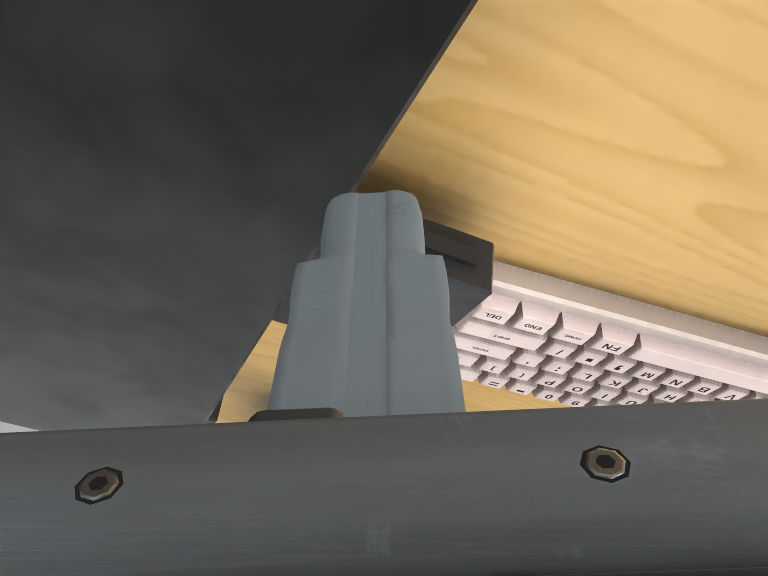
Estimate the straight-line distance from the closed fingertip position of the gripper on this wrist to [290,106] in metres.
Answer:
0.042

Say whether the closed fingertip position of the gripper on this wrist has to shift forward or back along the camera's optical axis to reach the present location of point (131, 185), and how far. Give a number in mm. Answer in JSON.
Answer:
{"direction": "forward", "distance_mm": 51}

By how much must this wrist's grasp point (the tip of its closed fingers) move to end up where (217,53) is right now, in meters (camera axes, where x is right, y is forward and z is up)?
(-0.037, 0.004, 0.042)

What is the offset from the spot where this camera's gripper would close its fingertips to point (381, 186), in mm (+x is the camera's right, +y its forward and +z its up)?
(1, 177, 35)

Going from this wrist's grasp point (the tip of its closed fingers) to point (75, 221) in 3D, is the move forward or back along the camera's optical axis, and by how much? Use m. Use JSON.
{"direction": "forward", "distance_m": 0.071}

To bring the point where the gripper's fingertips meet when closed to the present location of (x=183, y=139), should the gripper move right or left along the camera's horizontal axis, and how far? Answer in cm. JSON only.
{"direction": "left", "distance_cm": 5.2}

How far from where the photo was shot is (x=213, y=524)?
67 mm

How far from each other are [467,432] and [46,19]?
0.479 feet

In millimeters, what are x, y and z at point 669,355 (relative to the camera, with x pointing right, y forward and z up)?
(158, 398, -37)

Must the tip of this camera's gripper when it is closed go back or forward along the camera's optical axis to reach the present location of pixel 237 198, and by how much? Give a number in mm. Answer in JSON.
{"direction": "forward", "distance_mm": 50}

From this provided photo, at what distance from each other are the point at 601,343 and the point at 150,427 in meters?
0.348

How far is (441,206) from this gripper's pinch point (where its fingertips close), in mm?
189

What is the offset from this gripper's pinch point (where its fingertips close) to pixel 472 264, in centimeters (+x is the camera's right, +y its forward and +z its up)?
(3.9, 13.9, -0.3)

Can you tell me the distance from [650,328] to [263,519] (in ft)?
1.179

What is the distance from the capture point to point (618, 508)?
0.066 m

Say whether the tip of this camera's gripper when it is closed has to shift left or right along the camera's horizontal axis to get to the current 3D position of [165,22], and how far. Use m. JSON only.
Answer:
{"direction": "left", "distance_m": 0.047}

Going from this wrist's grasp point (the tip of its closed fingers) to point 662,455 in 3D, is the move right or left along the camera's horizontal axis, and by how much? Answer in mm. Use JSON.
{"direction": "right", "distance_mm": 29}

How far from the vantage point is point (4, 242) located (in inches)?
9.87

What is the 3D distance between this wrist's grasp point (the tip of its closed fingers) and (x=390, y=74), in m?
0.037

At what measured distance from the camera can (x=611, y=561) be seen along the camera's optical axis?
62 mm
